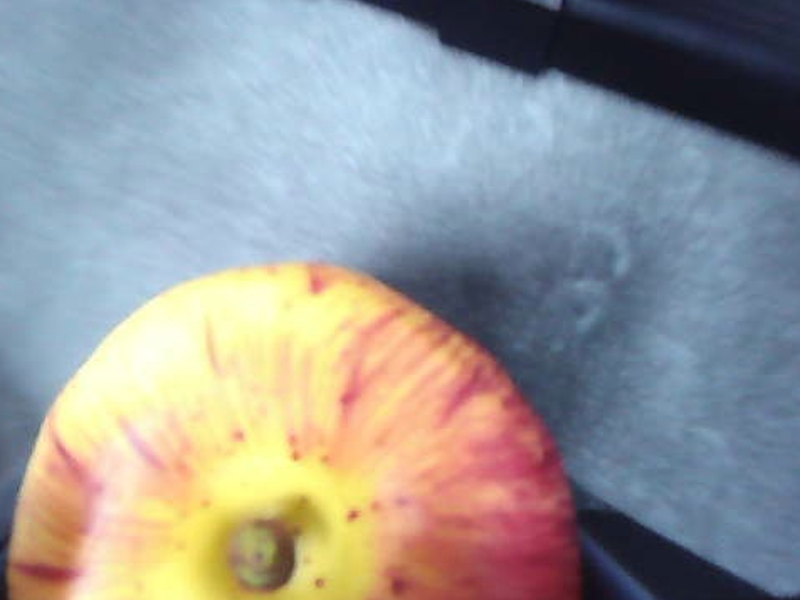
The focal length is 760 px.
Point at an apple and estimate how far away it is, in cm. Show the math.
Pixel: (286, 463)
Endpoints: (22, 487), (567, 487)
Size in the image = 567 - 22 = 545 px
Real size ≈ 6.6 cm
Distance from the camera = focal length · real size / size in the image = 760 · 6.6 / 545 = 9.2 cm
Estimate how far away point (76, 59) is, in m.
0.190
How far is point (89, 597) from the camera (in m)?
0.085
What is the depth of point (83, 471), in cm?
8.9
